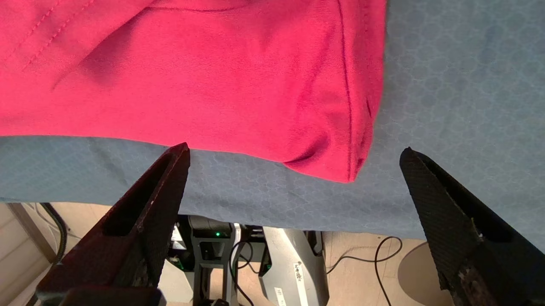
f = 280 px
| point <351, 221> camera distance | 8 inches. |
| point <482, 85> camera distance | 5 inches. |
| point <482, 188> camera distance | 6 inches. |
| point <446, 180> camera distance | 3 inches. |
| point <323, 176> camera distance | 5 inches. |
